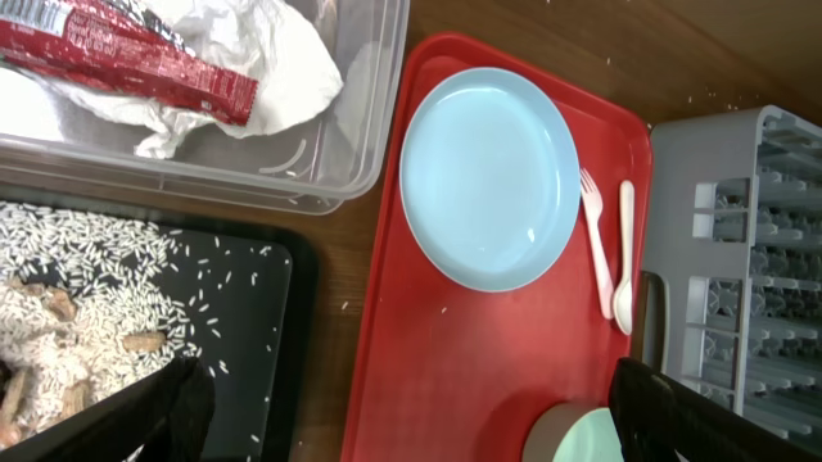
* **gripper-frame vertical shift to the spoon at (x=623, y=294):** Down by 16.9 cm
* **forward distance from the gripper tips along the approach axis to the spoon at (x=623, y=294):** 27.9 cm
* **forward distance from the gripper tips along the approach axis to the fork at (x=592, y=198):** 31.2 cm
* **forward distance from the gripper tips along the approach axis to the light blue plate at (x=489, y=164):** 28.3 cm
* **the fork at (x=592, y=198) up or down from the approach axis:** Down
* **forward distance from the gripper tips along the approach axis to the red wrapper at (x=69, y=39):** 15.3 cm
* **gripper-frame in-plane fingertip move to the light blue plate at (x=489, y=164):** Right by 6.8 cm and down by 3.5 cm
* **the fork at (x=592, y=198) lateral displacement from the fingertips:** Right by 17.8 cm
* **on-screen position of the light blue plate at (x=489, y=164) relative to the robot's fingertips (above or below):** Above
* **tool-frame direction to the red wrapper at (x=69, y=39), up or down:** Up
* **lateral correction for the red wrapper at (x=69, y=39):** Left
